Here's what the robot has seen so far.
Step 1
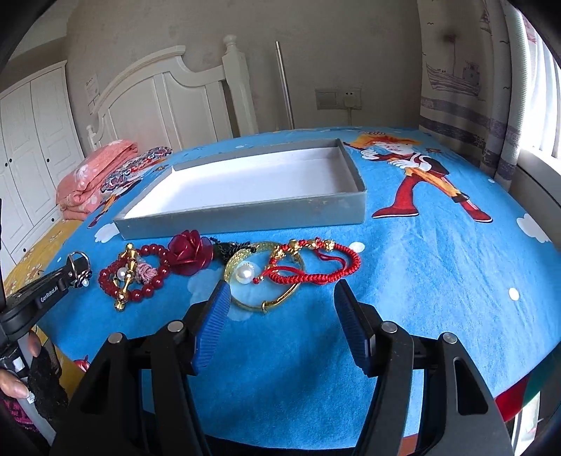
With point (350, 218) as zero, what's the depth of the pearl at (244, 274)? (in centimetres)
That's about -3.2 centimeters.
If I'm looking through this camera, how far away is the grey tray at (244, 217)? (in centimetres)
19.1 centimeters, roughly.
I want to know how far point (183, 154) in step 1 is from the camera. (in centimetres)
It's roughly 51.5 centimeters from the lens.
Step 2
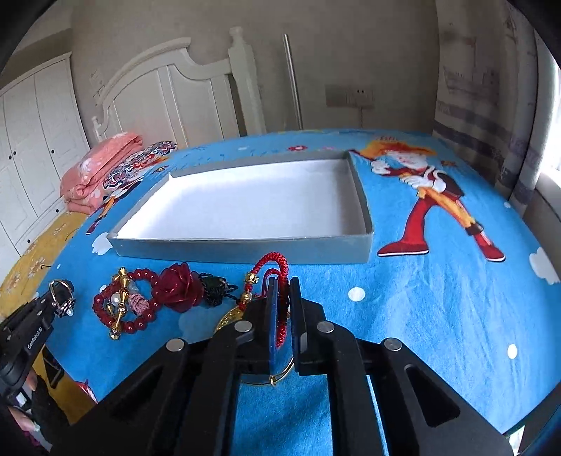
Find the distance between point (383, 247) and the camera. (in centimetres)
That's 17.7 centimeters.
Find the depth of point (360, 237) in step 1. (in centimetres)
It's about 17.4 centimeters away.
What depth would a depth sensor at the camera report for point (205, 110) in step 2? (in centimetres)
I'd say 83.1 centimeters.
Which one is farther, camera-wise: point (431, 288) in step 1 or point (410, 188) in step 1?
Point (410, 188) in step 1, it's more distant.
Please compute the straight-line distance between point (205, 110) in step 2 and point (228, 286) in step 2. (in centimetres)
They're about 94.9 centimeters apart.
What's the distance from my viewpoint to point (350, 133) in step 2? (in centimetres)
The depth is 44.2 centimeters.
